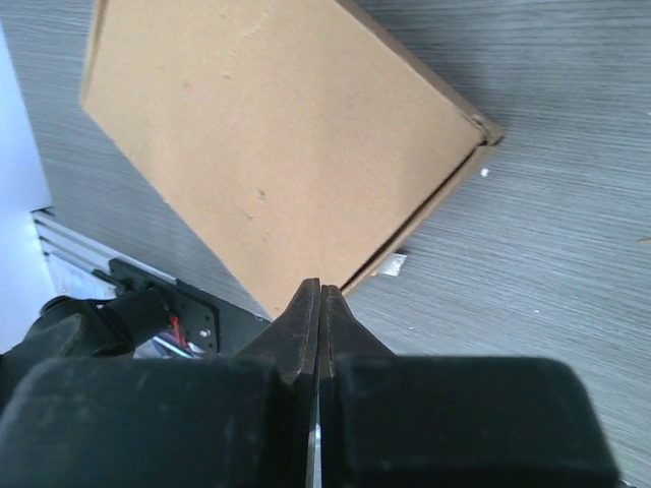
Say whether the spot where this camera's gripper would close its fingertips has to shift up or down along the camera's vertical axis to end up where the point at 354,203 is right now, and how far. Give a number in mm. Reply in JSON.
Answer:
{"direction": "up", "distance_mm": 40}

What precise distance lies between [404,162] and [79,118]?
427 millimetres

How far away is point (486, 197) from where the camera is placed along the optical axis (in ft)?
0.811

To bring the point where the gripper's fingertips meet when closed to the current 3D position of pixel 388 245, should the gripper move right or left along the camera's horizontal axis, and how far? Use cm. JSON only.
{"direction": "right", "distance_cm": 3.7}

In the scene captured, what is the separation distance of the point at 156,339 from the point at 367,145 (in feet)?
1.511

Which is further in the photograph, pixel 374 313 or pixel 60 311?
pixel 60 311

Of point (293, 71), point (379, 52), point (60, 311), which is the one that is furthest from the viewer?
point (60, 311)

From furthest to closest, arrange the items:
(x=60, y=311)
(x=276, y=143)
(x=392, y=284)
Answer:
(x=60, y=311), (x=392, y=284), (x=276, y=143)

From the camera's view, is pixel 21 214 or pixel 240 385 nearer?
pixel 240 385

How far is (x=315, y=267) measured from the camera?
0.256m

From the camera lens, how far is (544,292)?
249 mm

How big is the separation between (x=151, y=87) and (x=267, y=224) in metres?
0.129

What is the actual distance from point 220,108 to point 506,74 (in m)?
0.171

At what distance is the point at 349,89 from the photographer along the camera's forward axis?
20.4 cm

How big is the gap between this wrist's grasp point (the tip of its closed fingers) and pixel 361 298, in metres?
0.186

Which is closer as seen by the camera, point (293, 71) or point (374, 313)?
point (293, 71)

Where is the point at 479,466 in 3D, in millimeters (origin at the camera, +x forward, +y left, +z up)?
(29, -11, -16)

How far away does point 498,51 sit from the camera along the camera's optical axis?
21.5cm

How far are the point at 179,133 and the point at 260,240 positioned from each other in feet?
0.316

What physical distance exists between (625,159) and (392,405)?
0.233m

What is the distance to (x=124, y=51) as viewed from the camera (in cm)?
27.8

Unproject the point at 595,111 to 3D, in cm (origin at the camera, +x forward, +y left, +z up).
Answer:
(20.2, -13.8, 6.8)

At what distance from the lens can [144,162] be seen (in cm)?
31.2

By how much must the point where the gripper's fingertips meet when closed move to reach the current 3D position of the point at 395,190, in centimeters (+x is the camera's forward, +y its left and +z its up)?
(6.1, -3.9, 4.6)

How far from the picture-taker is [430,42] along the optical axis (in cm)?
23.2

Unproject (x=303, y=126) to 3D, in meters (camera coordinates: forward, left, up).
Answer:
(0.226, 0.013, 0.067)

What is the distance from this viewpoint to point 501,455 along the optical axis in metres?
0.029
